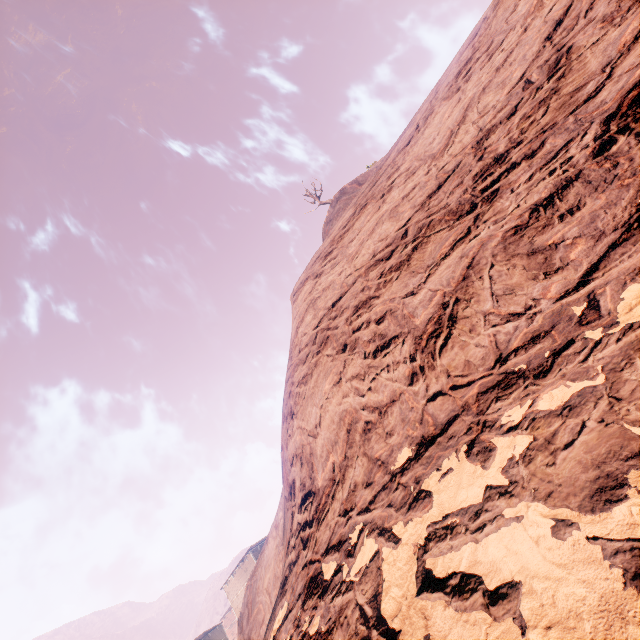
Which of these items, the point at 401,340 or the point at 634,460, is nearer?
the point at 634,460

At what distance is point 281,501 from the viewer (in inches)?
834

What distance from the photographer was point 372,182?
36.6ft

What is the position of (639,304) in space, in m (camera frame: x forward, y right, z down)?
(2.00, 1.99, -0.10)

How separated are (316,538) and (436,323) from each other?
3.37 metres

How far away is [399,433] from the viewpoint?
3762 millimetres

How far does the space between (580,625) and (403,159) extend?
10005 mm

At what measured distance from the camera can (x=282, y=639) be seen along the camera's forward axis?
3.65 metres

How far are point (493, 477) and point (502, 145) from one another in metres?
5.14

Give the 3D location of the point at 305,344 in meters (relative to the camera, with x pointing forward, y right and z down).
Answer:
(8.01, -0.36, 0.61)

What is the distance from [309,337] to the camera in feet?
26.2

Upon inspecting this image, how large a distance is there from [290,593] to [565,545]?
14.0 ft

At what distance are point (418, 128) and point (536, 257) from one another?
8.15m

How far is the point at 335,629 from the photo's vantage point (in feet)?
8.77

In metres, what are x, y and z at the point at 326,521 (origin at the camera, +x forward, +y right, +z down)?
(4.42, 0.09, 2.78)

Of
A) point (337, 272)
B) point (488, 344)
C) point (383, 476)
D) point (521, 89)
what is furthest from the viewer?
point (337, 272)

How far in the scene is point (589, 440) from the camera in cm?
166

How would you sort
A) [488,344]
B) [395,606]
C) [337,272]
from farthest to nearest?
[337,272]
[488,344]
[395,606]

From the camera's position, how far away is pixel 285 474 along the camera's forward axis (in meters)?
6.91

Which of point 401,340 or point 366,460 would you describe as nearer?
point 366,460

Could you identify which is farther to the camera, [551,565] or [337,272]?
[337,272]

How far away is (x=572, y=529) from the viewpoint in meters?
1.41

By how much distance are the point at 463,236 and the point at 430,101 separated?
25.2 ft
